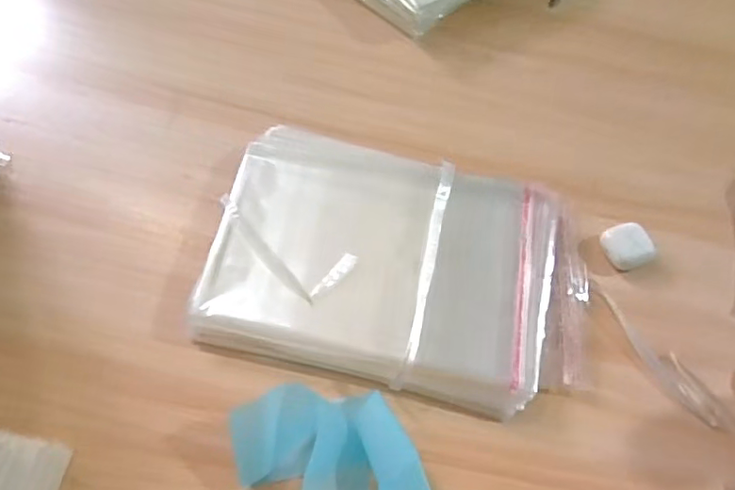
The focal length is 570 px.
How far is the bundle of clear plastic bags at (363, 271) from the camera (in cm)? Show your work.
Edge pixels: (219, 226), (584, 319)
True span ≈ 38.1 cm
Span in pixels = sqrt((584 - 219)^2 + (319 - 226)^2) = 377 px
Depth = focal length * true span / span in pixels = 570 * 38.1 / 377 = 57.6 cm
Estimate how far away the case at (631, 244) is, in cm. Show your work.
Edge pixels: (616, 224), (638, 267)
True span ≈ 5.1 cm
Span in pixels = sqrt((638 - 616)^2 + (267 - 224)^2) = 48 px
Depth = focal length * true span / span in pixels = 570 * 5.1 / 48 = 60.6 cm
